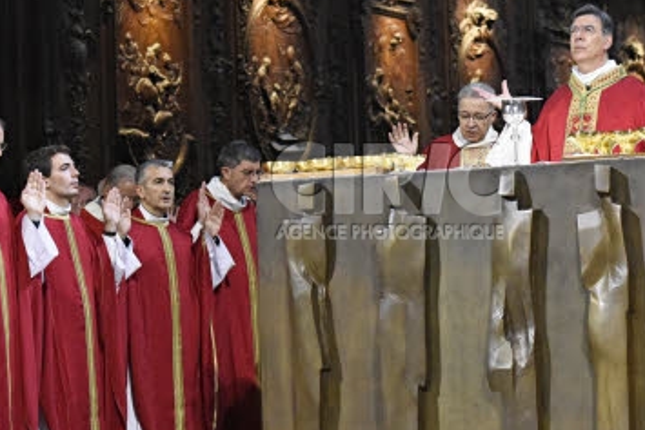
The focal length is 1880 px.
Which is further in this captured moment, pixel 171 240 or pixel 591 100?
pixel 171 240

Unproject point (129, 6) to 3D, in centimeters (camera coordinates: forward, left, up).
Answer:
(1246, 127, 138)

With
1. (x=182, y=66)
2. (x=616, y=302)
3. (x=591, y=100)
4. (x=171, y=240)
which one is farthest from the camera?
(x=182, y=66)

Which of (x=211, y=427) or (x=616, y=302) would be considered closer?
(x=616, y=302)

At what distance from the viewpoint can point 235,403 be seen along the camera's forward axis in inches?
376

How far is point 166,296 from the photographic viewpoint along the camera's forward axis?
30.6ft

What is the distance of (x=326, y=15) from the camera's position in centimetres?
1447

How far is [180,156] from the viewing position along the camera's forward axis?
12.7 metres

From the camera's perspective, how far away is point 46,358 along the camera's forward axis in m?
8.67

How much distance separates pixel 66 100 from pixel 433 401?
18.1 ft

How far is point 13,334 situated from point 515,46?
9.65 metres

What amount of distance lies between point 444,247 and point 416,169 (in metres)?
0.36

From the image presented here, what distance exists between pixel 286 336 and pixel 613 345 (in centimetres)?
130

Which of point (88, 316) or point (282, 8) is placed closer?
point (88, 316)

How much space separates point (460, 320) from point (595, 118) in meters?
1.50

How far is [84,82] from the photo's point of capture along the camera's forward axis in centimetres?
1194

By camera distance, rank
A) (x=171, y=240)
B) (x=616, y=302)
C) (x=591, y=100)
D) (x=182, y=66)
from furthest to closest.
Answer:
(x=182, y=66)
(x=171, y=240)
(x=591, y=100)
(x=616, y=302)

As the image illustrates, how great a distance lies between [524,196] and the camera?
666cm

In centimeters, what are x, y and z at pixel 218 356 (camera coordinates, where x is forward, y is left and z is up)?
(954, 52, -72)

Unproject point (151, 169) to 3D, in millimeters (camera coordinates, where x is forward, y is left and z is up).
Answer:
(9369, 849, 226)

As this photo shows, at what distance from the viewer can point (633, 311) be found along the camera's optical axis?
255 inches

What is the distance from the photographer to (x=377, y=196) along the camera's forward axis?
6985 millimetres

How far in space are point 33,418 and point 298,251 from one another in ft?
6.46
